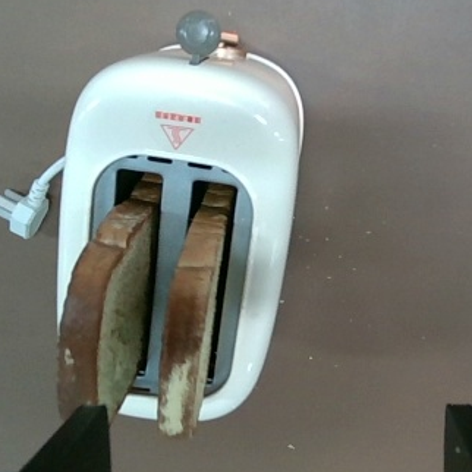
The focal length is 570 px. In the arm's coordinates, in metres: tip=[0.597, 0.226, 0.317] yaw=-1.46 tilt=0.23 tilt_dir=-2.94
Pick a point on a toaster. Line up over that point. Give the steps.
Toaster: pixel (188, 137)
Spot straight below the gripper: (290, 218)
Gap right in the image ≈ -0.053 m
Gap up in the image ≈ 0.050 m
Image right, in the arm's axes = (cos(yaw), sin(yaw)) = (cos(-1.46), sin(-1.46)) = (0.111, -0.994)
Image up, in the arm's axes = (-sin(yaw), cos(yaw)) = (0.994, 0.111)
Move = gap right × image right + gap up × image up = -0.053 × (0.111, -0.994) + 0.050 × (0.994, 0.111) = (0.044, 0.058) m
Target = tip + move = (0.597, 0.226) + (0.044, 0.058) = (0.641, 0.284) m
Distance to move = √(0.044² + 0.058²) = 0.073 m
Already lined up (within 0.02 m)? 0.073 ≥ 0.02, so no
